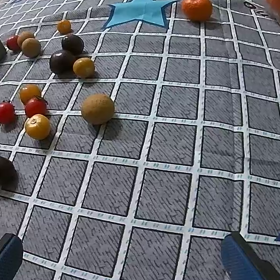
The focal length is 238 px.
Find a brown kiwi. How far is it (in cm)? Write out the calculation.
Pixel: (97, 108)
Opposite edges: (80, 109), (114, 109)
Apparent span = 114 - 80 = 34 px
Physical span: about 2.7 cm
Depth = focal length * physical span / apparent span = 238 * 2.7 / 34 = 18.9 cm
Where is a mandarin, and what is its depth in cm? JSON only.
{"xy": [196, 7], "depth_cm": 22.7}
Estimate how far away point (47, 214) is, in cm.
17.1
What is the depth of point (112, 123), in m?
0.197
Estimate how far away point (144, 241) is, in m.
0.151
